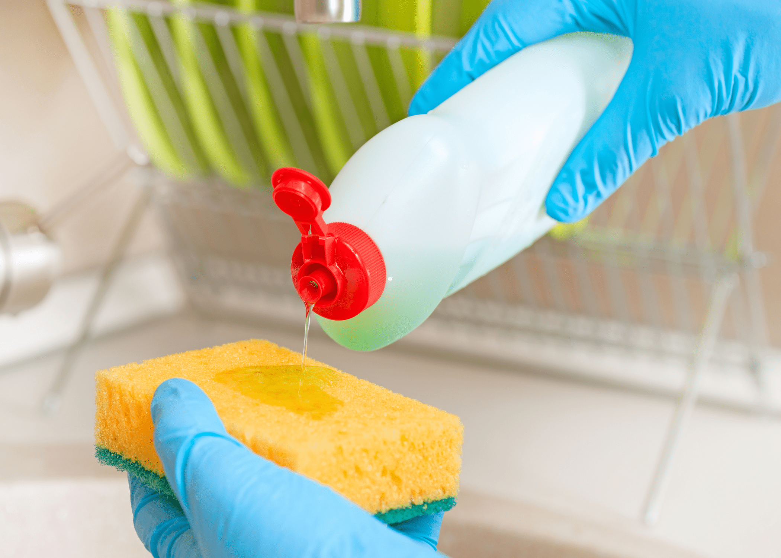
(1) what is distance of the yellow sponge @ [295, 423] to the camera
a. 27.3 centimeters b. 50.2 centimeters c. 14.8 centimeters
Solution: a.
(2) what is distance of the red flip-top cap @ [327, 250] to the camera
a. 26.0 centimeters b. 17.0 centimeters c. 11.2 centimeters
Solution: a.
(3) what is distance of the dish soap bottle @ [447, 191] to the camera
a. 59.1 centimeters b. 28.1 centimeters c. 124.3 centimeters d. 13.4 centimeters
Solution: b.
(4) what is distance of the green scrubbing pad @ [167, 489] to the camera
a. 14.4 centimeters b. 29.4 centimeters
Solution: b.
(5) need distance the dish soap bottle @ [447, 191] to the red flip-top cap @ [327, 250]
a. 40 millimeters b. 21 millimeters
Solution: a.
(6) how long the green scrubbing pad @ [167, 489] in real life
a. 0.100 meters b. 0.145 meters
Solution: a.
